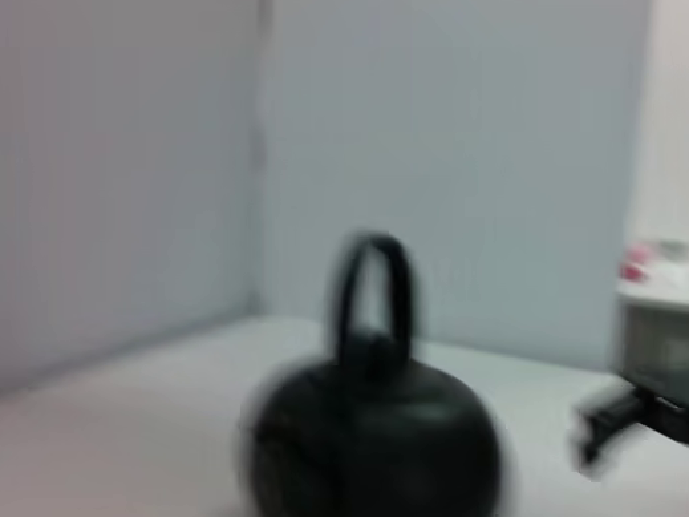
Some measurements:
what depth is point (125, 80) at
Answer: about 70.1 centimeters
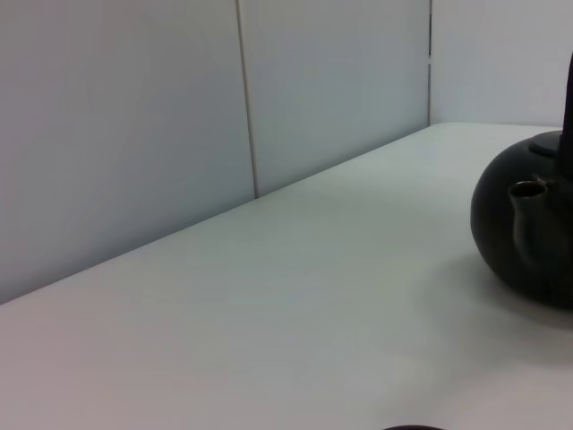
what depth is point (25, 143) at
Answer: about 38.3 centimeters
